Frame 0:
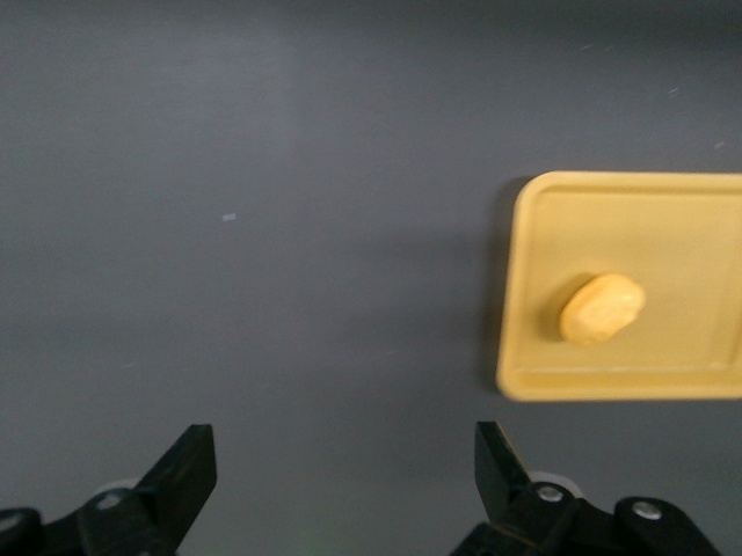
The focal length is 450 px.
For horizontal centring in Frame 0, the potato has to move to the left.
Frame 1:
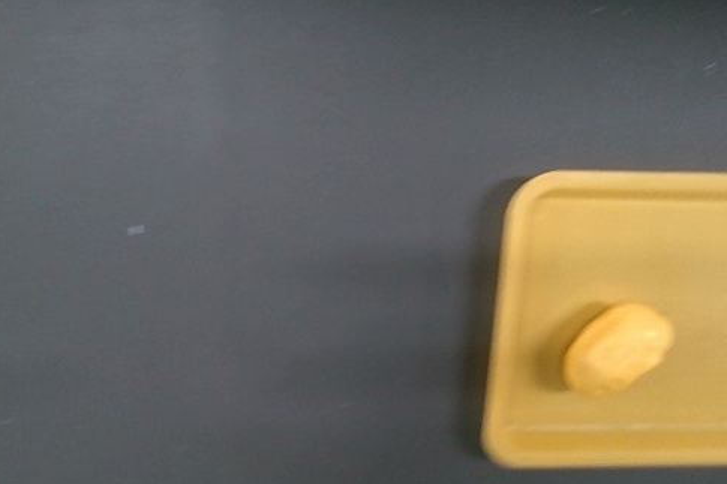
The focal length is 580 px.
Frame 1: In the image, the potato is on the right.
